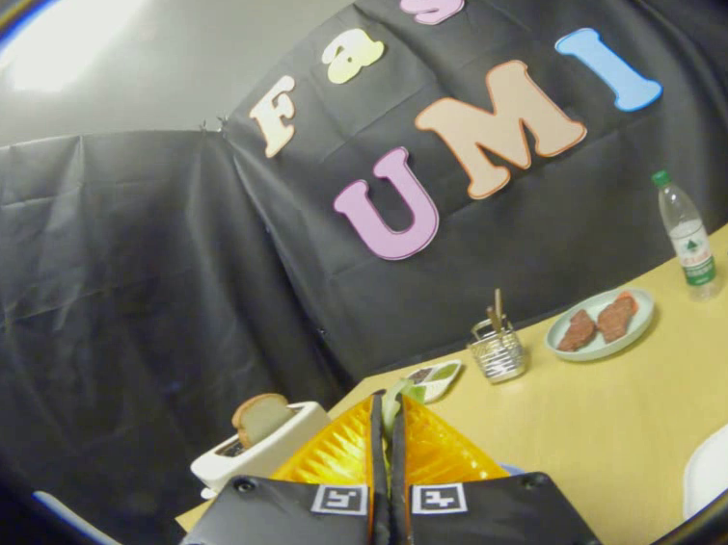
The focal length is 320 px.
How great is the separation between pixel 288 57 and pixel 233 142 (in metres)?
0.50

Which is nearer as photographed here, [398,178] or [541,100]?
[541,100]

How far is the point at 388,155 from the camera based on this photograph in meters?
0.89

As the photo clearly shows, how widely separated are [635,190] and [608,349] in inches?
20.11

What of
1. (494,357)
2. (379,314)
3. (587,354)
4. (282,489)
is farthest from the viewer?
(379,314)

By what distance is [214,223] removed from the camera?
1.02m

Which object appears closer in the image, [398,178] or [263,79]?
[398,178]

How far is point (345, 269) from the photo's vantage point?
106.1cm

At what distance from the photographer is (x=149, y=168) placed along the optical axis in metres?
0.94

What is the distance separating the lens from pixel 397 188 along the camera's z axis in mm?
902

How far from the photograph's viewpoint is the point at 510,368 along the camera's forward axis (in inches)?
19.25

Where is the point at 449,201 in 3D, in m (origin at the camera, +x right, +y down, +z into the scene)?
(0.233, -0.225, 0.828)

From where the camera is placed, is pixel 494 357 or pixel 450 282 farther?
pixel 450 282

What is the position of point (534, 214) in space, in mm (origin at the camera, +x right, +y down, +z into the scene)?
(431, -173, 709)

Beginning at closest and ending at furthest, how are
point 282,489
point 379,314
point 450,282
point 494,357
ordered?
1. point 282,489
2. point 494,357
3. point 450,282
4. point 379,314

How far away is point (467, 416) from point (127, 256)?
100.3cm

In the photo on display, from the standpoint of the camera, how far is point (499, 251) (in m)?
0.79

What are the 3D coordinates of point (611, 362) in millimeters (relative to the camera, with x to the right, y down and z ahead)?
(359, 153, 340)

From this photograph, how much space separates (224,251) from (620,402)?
1.10 metres

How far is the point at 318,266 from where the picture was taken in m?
1.11

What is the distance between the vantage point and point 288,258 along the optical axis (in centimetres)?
111.4

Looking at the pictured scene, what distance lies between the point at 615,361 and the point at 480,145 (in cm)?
67.4

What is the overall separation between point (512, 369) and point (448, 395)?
5.66 inches
